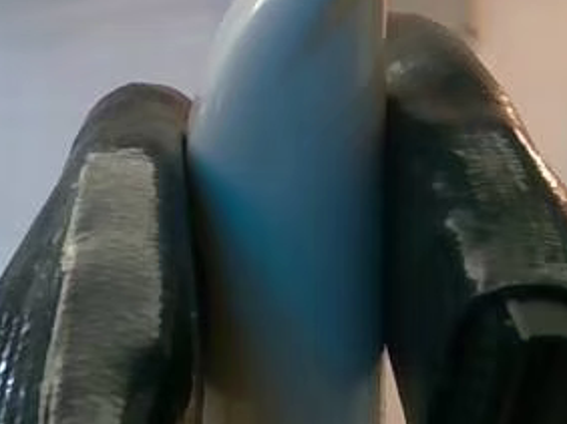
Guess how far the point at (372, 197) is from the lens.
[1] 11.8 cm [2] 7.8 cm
[2] 7.8 cm
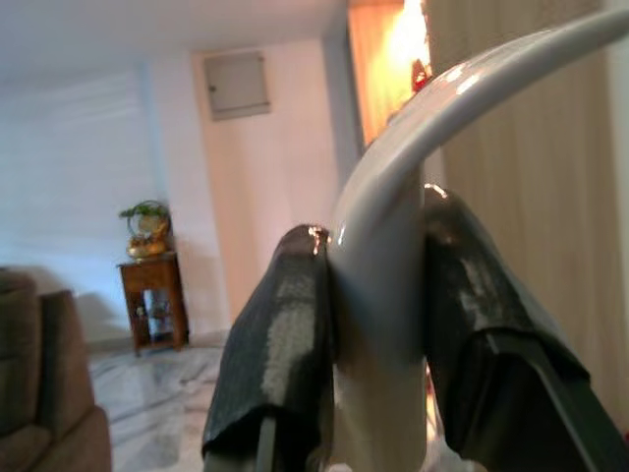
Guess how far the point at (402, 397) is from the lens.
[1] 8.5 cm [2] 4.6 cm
[1] 8.5 cm
